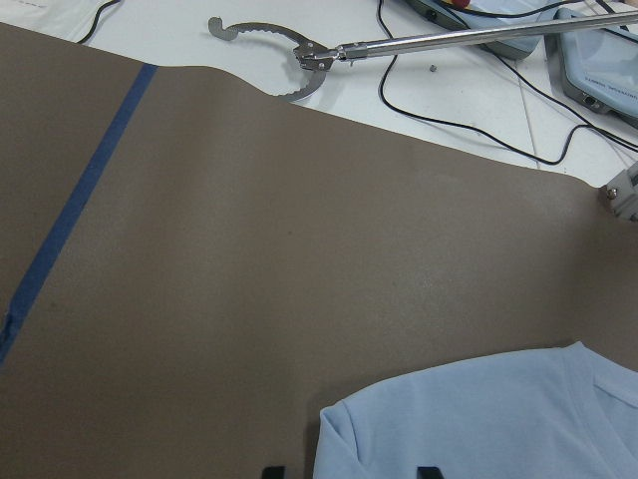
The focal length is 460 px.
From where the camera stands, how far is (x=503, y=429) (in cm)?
24.8

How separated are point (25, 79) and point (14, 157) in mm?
67

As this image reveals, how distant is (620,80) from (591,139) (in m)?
0.126

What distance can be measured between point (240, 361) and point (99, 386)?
65mm

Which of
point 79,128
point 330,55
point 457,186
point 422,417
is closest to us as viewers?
point 422,417

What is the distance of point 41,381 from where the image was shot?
0.678 feet

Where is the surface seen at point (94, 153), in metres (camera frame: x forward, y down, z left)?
(0.280, -0.054, 0.136)

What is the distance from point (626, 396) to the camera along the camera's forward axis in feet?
0.915

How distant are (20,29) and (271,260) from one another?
24.7 centimetres

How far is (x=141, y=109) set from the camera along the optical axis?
30.8 centimetres

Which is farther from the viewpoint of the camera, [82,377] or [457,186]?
[457,186]

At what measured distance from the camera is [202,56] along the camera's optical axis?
51.3cm

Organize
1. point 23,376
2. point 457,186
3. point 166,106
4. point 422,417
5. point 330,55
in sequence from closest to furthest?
1. point 23,376
2. point 422,417
3. point 166,106
4. point 457,186
5. point 330,55

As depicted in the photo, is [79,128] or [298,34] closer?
[79,128]

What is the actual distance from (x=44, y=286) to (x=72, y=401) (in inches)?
2.39

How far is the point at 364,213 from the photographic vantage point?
1.010 feet

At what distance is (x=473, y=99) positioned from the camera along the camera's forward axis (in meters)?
0.599

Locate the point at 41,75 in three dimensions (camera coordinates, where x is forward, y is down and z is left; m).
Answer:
(0.304, -0.110, 0.183)

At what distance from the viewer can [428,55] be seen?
62.8 centimetres

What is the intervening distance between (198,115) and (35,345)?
0.176 meters

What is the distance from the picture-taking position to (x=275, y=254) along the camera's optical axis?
0.273 meters

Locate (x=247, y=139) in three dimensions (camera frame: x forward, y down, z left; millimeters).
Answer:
(318, -70, 49)
